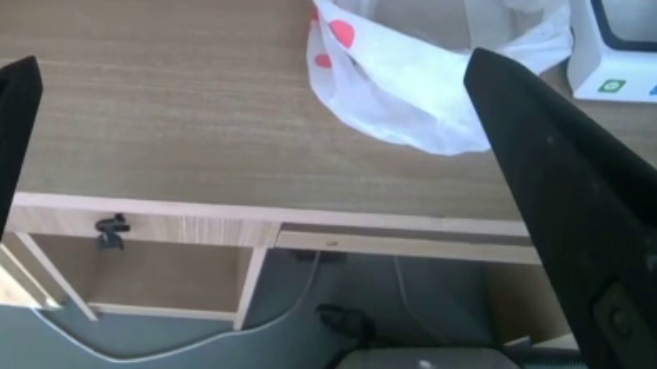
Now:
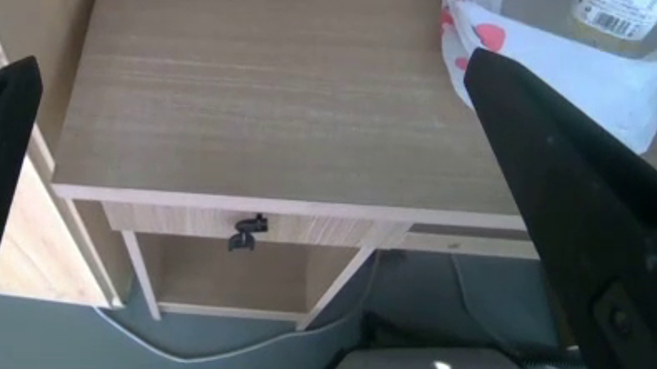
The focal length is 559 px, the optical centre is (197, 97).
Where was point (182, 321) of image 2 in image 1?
[118, 321]
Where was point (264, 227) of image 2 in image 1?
[125, 227]
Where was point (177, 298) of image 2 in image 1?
[108, 298]
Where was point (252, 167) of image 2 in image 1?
[104, 166]
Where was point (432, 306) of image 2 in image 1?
[371, 304]
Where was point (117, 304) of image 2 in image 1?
[52, 305]
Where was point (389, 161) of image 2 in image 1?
[243, 158]
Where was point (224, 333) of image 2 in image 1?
[160, 333]
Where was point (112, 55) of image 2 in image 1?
out of view
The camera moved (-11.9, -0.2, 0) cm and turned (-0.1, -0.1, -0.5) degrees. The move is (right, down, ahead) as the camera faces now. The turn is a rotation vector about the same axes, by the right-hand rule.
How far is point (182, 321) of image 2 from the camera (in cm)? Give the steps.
Same point in image 1: (118, 321)
Lens distortion: small
Without the rotation = (118, 321) rotated by (0.1, 0.1, 0.5) degrees = (117, 319)
Shift in x = 117 - 182 = -65 px
Pixels from centre = 117 - 197 = -80 px
Depth = (focal length × move right - pixels from centre × move ahead) / shift = (559 × (-11.9) - (-80) × 0) / (-65) = (-6652.1 - 0) / (-65) = -6652.1 / (-65) = 102.3 cm
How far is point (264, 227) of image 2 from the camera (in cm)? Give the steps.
Same point in image 1: (125, 227)
Lens distortion: small
Without the rotation = (125, 227) rotated by (0.1, 0.1, 0.5) degrees = (125, 225)
Shift in x = 125 - 264 = -139 px
Pixels from centre = 125 - 197 = -72 px
Depth = (focal length × move right - pixels from centre × move ahead) / shift = (559 × (-11.9) - (-72) × 0) / (-139) = (-6652.1 - 0) / (-139) = -6652.1 / (-139) = 47.9 cm
